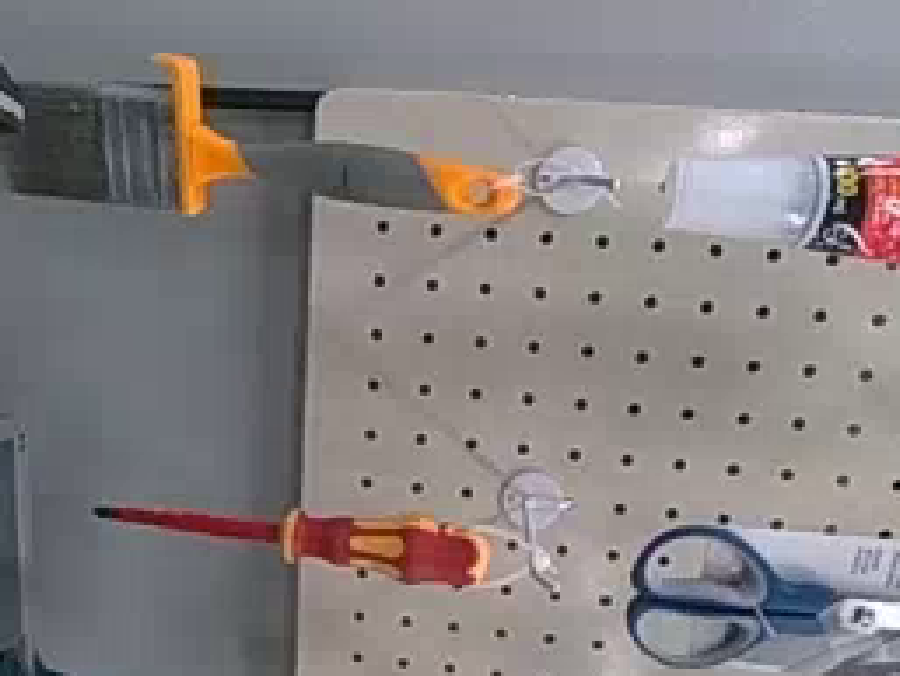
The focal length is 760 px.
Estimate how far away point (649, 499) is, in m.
0.424
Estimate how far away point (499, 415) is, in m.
0.422
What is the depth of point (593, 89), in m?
0.416
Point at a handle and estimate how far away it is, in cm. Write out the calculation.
Location: (358, 173)
Opposite edges: (241, 156), (519, 196)
Apparent size = sqrt((519 - 241)**2 + (196 - 156)**2) = 281 px
True size ~ 12.8 cm
Distance = focal length * true size / apparent size = 760 * 12.8 / 281 = 34.6 cm
